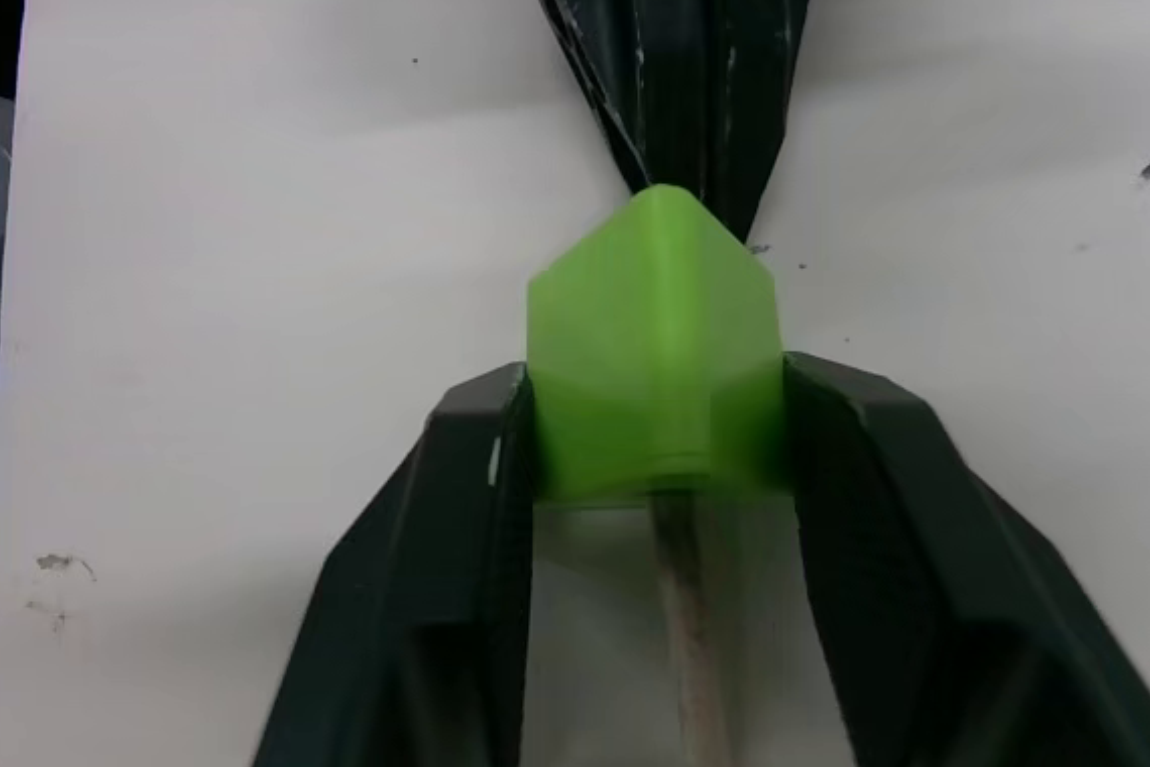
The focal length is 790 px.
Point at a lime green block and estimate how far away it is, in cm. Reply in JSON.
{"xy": [650, 348], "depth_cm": 7.7}
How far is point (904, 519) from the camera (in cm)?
6.3
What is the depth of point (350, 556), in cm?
6.5
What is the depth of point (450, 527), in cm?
6.4
